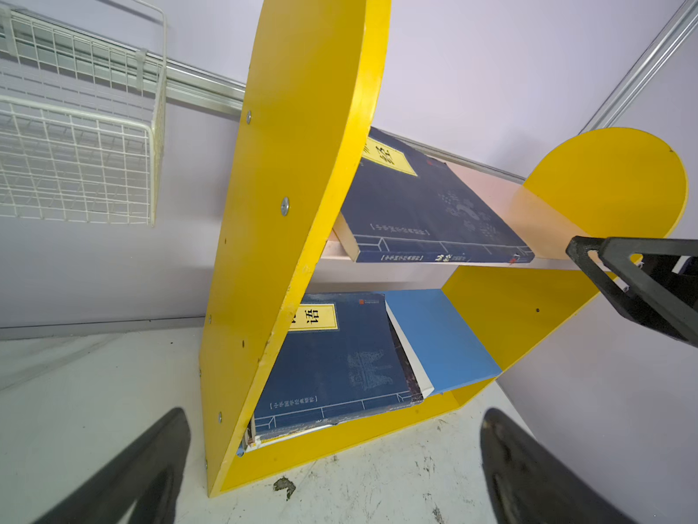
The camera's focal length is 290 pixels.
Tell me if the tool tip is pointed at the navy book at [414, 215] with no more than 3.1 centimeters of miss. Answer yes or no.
No.

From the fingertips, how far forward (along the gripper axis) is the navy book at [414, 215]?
12.9 centimeters.

